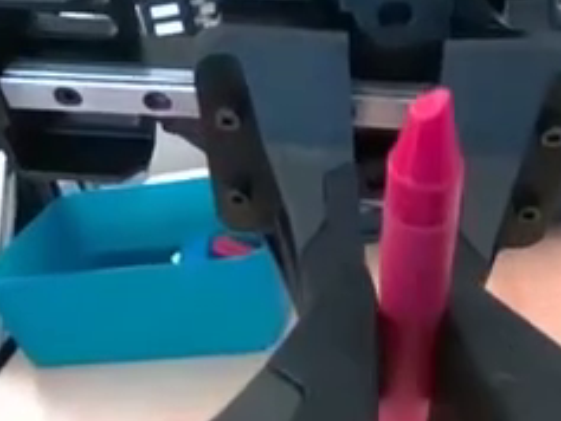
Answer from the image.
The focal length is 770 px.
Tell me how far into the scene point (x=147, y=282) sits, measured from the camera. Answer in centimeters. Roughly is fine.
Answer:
Somewhere near 44cm.
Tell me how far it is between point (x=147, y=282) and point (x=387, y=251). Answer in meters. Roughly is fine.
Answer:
They're about 0.37m apart.
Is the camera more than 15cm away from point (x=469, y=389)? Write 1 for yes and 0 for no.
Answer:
0
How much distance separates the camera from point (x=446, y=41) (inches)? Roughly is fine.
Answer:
6in, roughly.
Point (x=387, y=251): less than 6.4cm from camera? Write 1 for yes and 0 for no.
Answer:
0
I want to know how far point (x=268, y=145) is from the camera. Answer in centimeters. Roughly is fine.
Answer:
The depth is 14cm.
